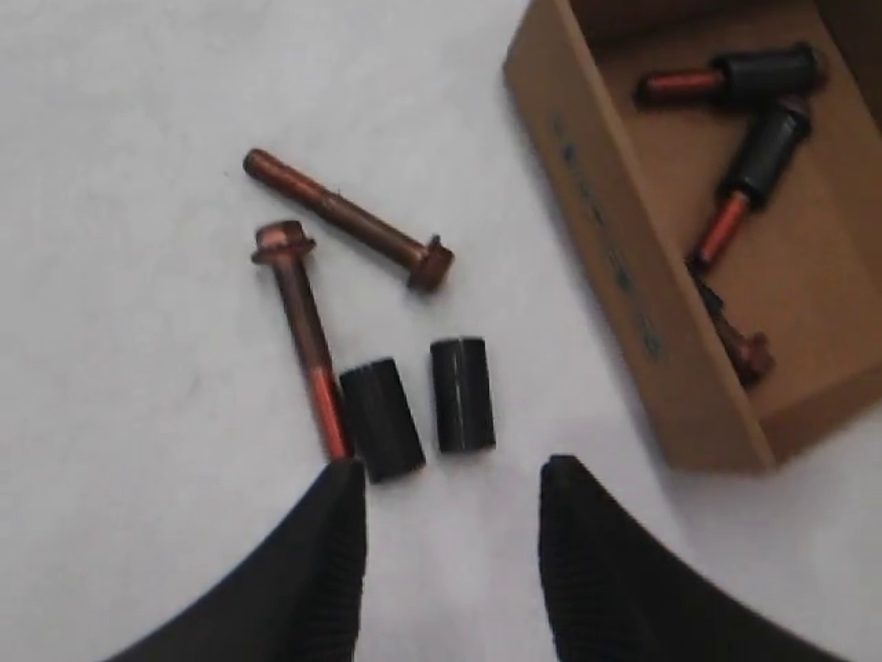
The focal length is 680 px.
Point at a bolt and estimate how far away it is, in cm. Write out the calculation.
Pixel: (427, 262)
Endpoints: (263, 150), (444, 275)
Apparent span = sqrt((444 - 263)^2 + (275 - 150)^2) = 220 px
True span: about 7.1 cm
Depth = focal length * true span / apparent span = 680 * 7.1 / 220 = 21.9 cm
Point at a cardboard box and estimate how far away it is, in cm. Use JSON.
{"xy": [636, 175], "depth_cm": 18.9}
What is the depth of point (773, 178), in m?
0.240
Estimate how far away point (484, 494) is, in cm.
21.8
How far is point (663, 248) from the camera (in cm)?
18.7
